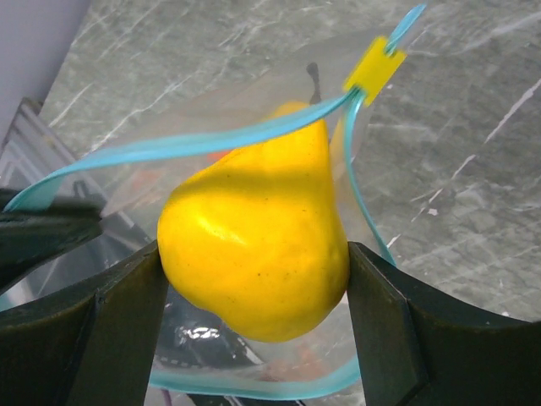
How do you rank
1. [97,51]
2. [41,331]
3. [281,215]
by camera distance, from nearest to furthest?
[41,331], [281,215], [97,51]

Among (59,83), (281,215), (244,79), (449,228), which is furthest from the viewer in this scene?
(59,83)

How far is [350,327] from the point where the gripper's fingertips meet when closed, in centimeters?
27.9

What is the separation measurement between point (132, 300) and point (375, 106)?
319 millimetres

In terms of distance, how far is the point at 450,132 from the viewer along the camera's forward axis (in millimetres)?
337

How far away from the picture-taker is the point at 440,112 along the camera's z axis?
1.113 ft

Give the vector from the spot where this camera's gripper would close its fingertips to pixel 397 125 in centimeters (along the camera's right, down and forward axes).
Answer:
(12.8, -9.3, 20.6)

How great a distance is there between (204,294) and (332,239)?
0.05 meters

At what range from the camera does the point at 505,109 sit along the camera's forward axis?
318 millimetres

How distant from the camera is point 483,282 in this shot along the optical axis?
1.099 feet

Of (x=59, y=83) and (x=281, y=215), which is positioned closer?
(x=281, y=215)

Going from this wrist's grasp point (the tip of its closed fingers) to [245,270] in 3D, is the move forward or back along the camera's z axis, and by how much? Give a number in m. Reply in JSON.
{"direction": "back", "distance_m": 0.036}

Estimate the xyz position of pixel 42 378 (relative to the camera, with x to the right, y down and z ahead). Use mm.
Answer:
(-41, 31, 65)

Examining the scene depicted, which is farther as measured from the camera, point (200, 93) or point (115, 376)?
point (200, 93)

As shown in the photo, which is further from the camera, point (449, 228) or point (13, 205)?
point (449, 228)

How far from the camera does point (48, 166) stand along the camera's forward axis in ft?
1.83

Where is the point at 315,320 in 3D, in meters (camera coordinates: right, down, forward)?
(0.015, 0.040, 0.125)

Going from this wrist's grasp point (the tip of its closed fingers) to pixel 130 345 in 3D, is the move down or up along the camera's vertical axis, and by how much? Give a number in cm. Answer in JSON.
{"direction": "down", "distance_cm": 2.3}

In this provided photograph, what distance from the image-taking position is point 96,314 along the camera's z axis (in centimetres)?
8.5

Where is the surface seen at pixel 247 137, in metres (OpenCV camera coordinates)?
(-0.008, -0.024, 0.135)

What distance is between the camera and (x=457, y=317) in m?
0.07

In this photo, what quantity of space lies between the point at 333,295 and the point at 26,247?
11.8 cm

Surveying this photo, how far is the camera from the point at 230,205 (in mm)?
119

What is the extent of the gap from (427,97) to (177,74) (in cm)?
29.1

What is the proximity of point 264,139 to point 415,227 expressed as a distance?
269 millimetres

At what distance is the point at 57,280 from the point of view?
0.40m

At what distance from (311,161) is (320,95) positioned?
0.27m
